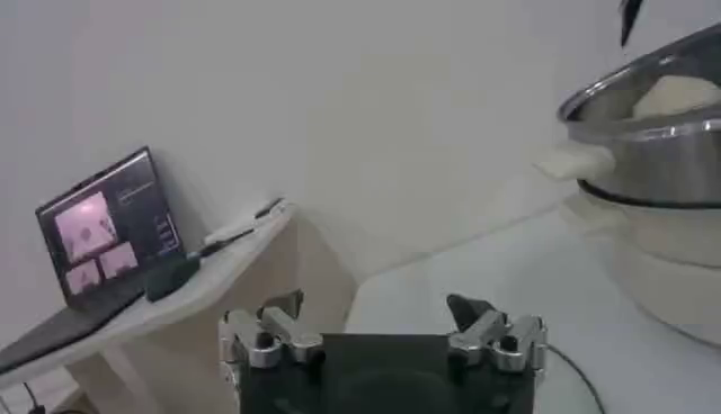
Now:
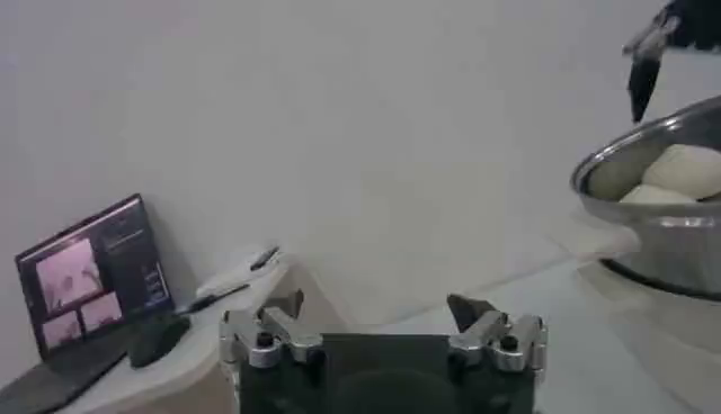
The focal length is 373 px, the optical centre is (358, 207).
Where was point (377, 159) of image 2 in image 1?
[377, 107]
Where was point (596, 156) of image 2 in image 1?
[586, 91]
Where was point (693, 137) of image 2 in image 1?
[682, 68]
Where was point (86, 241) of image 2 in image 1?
[99, 194]
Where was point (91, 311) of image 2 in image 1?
[109, 259]
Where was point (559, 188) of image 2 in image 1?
[557, 134]
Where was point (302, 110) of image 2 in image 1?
[302, 59]
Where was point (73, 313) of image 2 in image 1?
[93, 261]
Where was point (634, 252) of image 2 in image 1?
[610, 171]
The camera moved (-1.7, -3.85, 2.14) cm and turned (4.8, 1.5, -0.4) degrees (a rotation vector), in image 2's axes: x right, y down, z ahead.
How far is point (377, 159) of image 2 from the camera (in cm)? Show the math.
In image 1: (377, 107)
Lens distortion: small
Without the rotation = (377, 107) rotated by (-4.8, -1.5, 0.4) degrees = (368, 140)
Parallax in y = 140 − 159 = -19 px
Pixels from centre = 140 − 207 = -67 px
Depth = (focal length × move down − pixels from centre × move ahead) ÷ parallax = (373 × (-3.85) − (-67) × 2.14) ÷ (-19) = (-1436.05 − (-143.38)) ÷ (-19) = -1292.67 ÷ (-19) = 68.0 cm
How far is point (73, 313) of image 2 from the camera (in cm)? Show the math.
In image 1: (93, 261)
Lens distortion: small
Without the rotation = (93, 261) rotated by (-4.8, -1.5, 0.4) degrees = (73, 293)
Parallax in y = 293 − 313 = -20 px
Pixels from centre = 293 − 207 = 86 px
Depth = (focal length × move down − pixels from centre × move ahead) ÷ parallax = (373 × (-3.85) − 86 × 2.14) ÷ (-20) = (-1436.05 − 184.04) ÷ (-20) = -1620.09 ÷ (-20) = 81.0 cm
